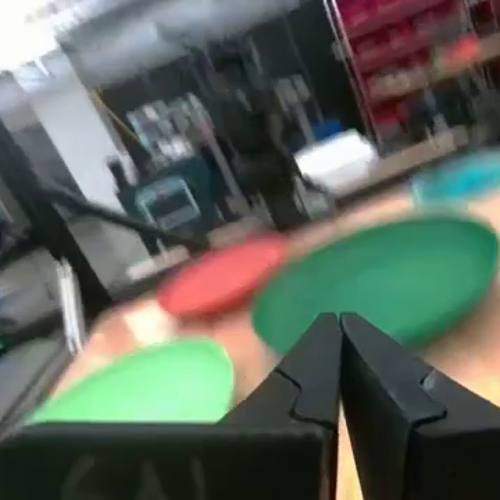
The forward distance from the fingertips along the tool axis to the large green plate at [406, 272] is 34cm.
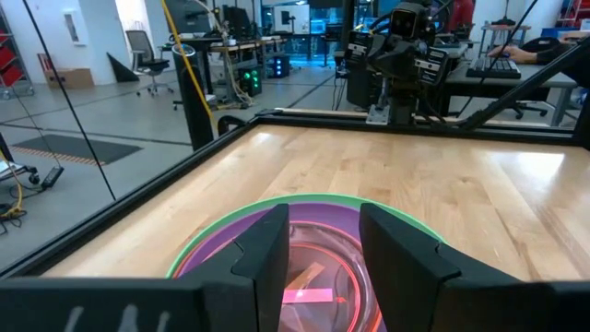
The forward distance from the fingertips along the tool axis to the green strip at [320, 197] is 23cm.
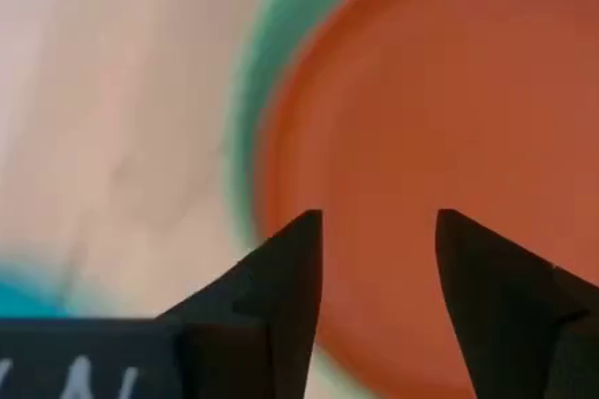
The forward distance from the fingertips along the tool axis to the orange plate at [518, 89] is 10cm.
